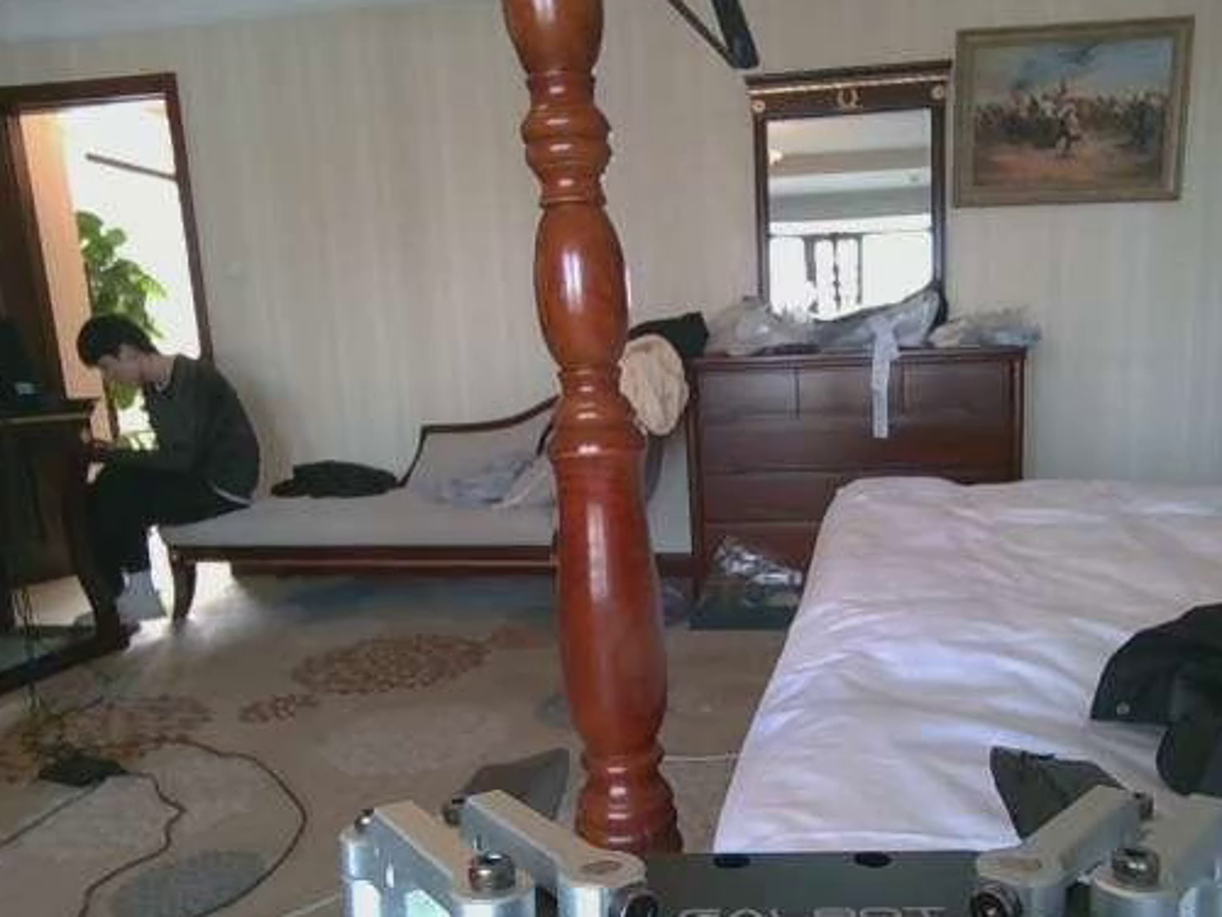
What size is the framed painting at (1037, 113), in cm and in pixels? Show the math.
True size ≈ 81.3 cm
Opposite edges: (956, 116), (1185, 108)
Apparent size = √((1185 - 956)² + (116 - 108)²) = 229 px
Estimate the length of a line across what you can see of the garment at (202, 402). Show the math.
True size ≈ 40.4 cm
Opposite edges: (181, 471), (214, 366)
Apparent size = √((214 - 181)² + (471 - 366)²) = 110 px
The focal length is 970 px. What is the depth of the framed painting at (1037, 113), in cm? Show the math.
Distance = focal length · true size / apparent size = 970 · 81.3 / 229 = 344.4 cm
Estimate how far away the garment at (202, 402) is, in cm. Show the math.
Distance = focal length · true size / apparent size = 970 · 40.4 / 110 = 356.3 cm
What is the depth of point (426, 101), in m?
3.839
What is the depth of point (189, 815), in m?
1.988
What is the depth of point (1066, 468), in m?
3.761
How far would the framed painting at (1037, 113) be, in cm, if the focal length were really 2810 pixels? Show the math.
Distance = focal length · true size / apparent size = 2810 · 81.3 / 229 = 997.6 cm
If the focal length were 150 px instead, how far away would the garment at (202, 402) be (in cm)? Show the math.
Distance = focal length · true size / apparent size = 150 · 40.4 / 110 = 55.1 cm
